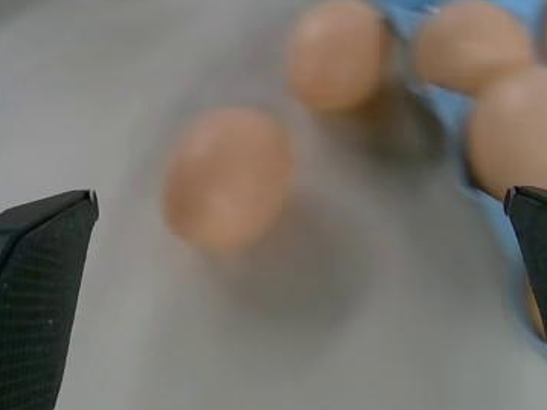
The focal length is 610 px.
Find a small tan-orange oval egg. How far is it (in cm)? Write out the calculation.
Position in the image: (232, 160)
Edge pixels: (195, 245), (261, 112)
Size in pixels = sqrt((261 - 195)**2 + (245 - 112)**2) = 148 px
Actual size ~ 4.8 cm
Distance = focal length * actual size / size in pixels = 610 * 4.8 / 148 = 19.8 cm
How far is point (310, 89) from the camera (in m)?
0.23
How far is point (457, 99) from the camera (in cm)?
20.0
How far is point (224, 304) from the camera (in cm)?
19.3
